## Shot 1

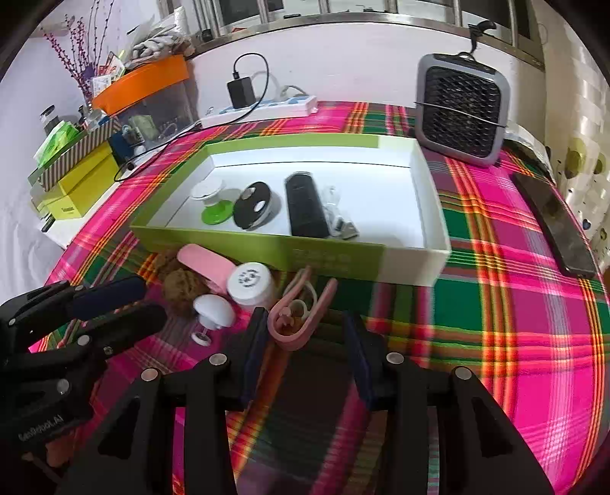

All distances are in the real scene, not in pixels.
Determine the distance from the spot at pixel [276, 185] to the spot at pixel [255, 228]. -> 60 mm or so.
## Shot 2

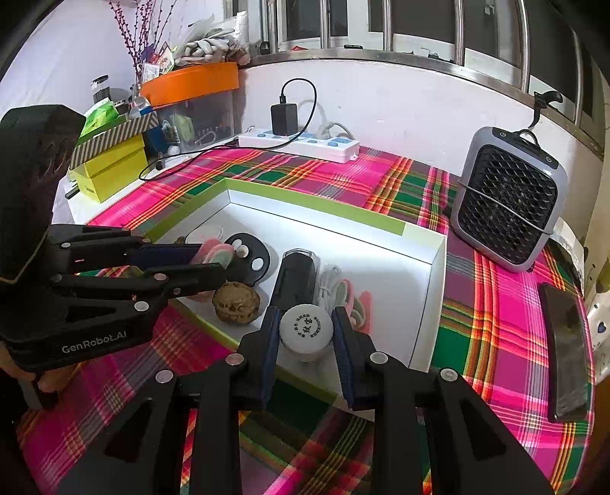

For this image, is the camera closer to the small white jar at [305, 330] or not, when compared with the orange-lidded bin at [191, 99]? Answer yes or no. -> yes
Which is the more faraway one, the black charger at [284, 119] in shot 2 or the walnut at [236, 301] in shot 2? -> The black charger, it's more distant.
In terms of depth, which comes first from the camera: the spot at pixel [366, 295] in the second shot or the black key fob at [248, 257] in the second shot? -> The spot at pixel [366, 295] in the second shot, it seems.
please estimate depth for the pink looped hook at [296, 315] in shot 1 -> Close to 133 mm.
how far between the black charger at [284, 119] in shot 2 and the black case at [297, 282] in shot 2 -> Around 373 mm, point to point.
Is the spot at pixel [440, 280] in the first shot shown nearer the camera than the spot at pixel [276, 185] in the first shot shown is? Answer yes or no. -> yes
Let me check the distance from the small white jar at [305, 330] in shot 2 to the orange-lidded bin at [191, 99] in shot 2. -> About 542 mm.
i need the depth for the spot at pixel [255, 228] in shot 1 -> The depth is 188 mm.
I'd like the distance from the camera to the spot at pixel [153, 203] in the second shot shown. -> Around 301 mm.
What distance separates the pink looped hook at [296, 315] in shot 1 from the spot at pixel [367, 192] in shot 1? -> That's roughly 129 mm.
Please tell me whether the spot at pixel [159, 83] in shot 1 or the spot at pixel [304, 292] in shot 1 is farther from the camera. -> The more distant is the spot at pixel [159, 83] in shot 1.
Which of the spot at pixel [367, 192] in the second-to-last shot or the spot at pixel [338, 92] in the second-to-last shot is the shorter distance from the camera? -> The spot at pixel [367, 192] in the second-to-last shot is closer to the camera.
